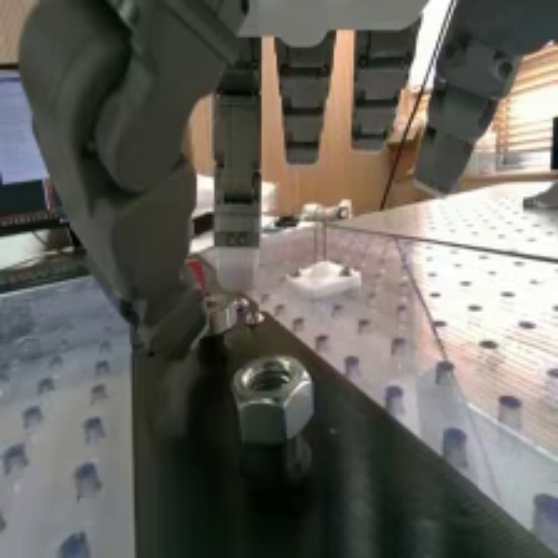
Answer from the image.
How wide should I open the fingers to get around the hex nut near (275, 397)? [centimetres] 1.8 cm.
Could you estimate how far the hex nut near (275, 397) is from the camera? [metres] 0.077 m.
